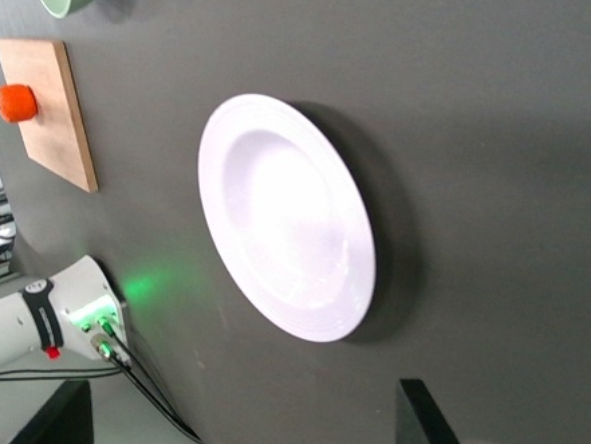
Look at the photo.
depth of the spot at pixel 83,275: 93.7 centimeters
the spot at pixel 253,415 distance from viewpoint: 67.4 centimeters
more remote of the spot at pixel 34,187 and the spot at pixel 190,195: the spot at pixel 34,187
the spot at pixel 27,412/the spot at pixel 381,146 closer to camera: the spot at pixel 381,146
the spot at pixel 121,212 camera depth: 78.6 centimeters
